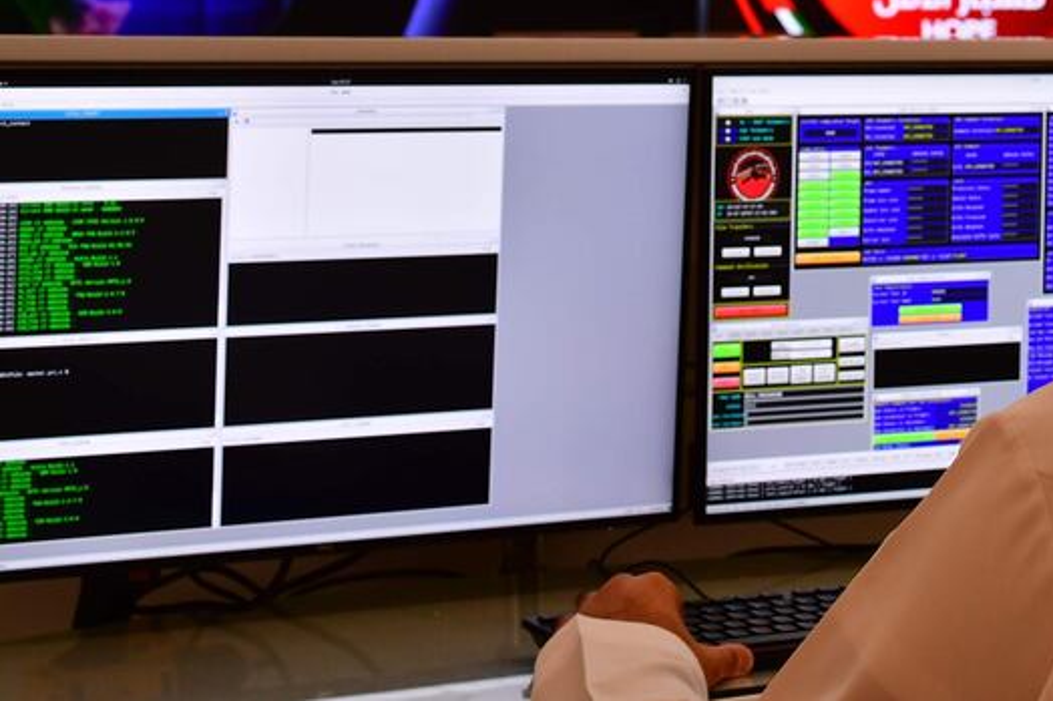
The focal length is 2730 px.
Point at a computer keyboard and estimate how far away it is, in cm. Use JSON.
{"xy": [742, 623], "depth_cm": 208.3}
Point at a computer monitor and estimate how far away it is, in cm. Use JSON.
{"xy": [905, 270], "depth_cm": 222.2}
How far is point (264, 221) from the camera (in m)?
2.05
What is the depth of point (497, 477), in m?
2.12
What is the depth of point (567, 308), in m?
2.12
